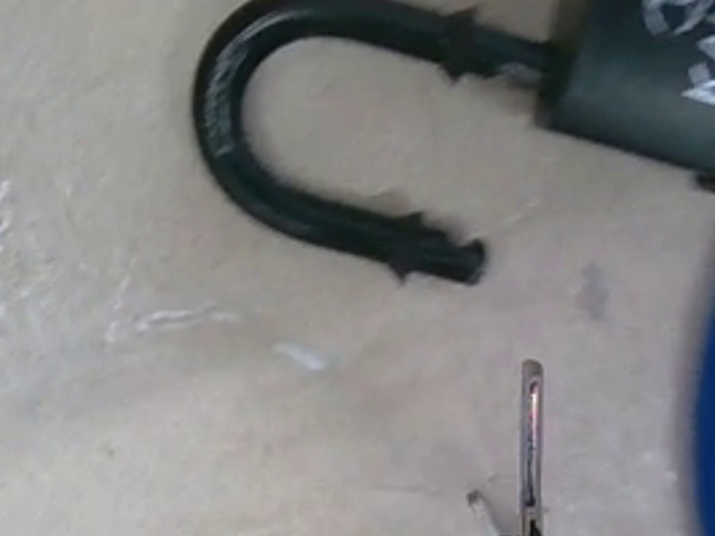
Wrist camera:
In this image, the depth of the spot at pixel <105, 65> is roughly 196mm.
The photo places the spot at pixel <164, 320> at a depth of 203mm.
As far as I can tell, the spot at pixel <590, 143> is 185mm from the camera.
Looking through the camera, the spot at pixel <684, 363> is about 213mm away.
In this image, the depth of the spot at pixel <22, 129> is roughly 196mm.
